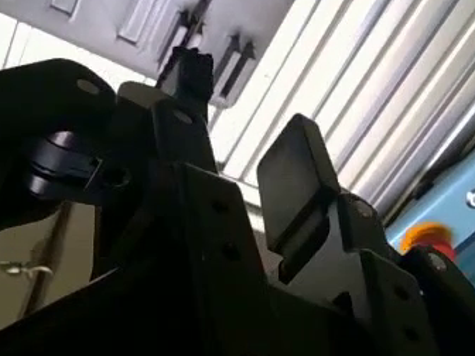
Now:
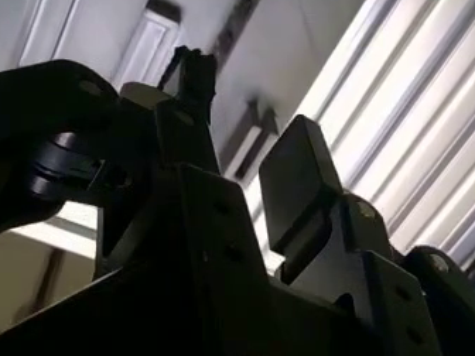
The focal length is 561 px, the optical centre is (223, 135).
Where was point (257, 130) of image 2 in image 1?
[238, 55]
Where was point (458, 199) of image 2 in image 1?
[405, 123]
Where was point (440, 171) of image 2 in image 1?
[389, 98]
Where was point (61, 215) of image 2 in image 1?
hidden
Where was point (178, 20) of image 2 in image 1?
out of view
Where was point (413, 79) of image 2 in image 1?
[363, 19]
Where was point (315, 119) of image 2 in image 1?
[286, 52]
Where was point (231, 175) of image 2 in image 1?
[218, 93]
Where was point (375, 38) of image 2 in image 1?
out of view
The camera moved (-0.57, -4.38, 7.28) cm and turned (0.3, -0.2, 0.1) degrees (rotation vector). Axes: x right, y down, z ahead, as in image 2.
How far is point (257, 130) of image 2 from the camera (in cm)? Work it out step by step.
In image 1: (238, 55)
Lens distortion: small
Corrected for the turn = (238, 55) rotated by (-0.3, 0.2, -0.1) degrees = (240, 58)
Disparity in y = 58 - 130 = -72 px
Pixels from centre = 58 - 135 = -77 px
Depth = (focal length * move down - pixels from centre * move ahead) / disparity = (561 * (-4.38) - (-77) * 7.28) / (-72) = (-2457.18 - (-560.56)) / (-72) = -1896.62 / (-72) = 26.3 cm
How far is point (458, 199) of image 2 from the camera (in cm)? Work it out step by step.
In image 1: (405, 123)
Lens distortion: small
Corrected for the turn = (405, 123) rotated by (-0.3, 0.2, -0.1) degrees = (407, 126)
Disparity in y = 126 - 199 = -73 px
Pixels from centre = 126 - 135 = -9 px
Depth = (focal length * move down - pixels from centre * move ahead) / disparity = (561 * (-4.38) - (-9) * 7.28) / (-73) = (-2457.18 - (-65.52)) / (-73) = -2391.66 / (-73) = 32.8 cm
